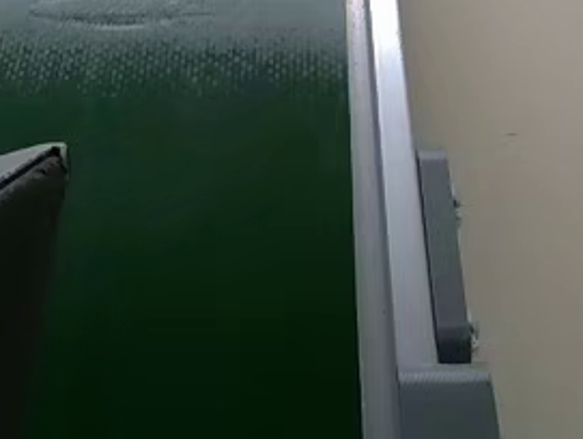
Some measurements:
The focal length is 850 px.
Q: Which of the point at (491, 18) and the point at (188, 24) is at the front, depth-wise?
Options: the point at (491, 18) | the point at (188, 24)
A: the point at (188, 24)
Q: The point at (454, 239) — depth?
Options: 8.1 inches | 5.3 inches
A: 5.3 inches
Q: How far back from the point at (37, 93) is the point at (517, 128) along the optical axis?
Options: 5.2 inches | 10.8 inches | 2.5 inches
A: 2.5 inches
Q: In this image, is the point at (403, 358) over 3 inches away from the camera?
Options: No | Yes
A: Yes
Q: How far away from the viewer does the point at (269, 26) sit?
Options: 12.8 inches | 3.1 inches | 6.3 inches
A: 6.3 inches
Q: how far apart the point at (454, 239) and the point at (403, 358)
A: 0.9 inches.
